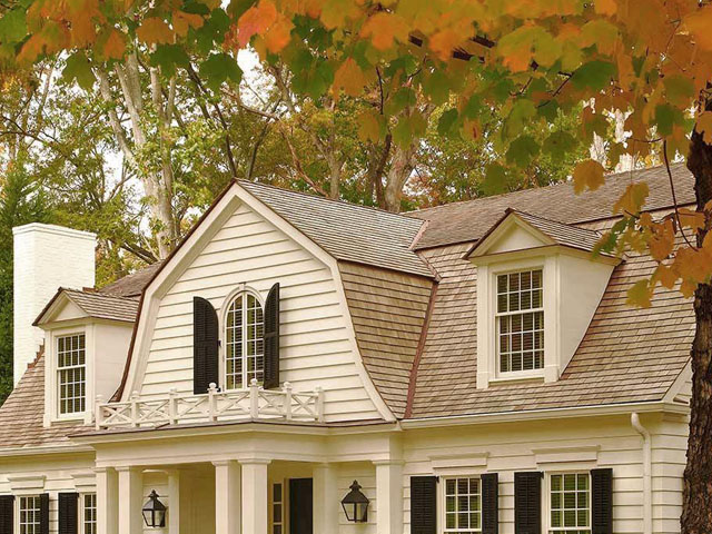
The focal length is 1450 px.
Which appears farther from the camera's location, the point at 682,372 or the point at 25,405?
the point at 25,405

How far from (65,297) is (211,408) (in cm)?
539

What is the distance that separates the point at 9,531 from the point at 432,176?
16659mm

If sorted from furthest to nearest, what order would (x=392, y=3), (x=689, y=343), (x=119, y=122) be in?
(x=119, y=122) → (x=689, y=343) → (x=392, y=3)

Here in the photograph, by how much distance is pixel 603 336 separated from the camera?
772 inches

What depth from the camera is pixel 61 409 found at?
26.3m

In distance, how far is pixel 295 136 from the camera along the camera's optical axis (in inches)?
1520

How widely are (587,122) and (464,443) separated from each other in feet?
44.3

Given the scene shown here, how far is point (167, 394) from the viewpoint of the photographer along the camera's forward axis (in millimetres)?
23448

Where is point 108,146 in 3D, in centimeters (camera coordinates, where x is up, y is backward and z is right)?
(346, -4244, -710)

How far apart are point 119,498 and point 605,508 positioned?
8802mm

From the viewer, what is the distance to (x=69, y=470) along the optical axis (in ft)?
84.2

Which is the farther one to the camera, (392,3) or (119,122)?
(119,122)

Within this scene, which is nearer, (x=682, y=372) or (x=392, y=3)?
(x=392, y=3)

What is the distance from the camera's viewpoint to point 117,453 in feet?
75.7

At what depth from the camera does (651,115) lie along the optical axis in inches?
257

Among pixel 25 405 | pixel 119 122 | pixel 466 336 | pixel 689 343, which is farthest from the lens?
pixel 119 122

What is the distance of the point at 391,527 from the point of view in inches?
812

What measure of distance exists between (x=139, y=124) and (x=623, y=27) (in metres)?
28.2

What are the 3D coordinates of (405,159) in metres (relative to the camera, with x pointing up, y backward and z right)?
(2.80, -38.02, 1.30)

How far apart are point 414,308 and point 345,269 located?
152cm

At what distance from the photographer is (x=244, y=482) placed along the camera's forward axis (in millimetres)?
20928

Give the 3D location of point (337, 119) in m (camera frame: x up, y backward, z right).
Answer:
(3.47, -34.45, -0.42)
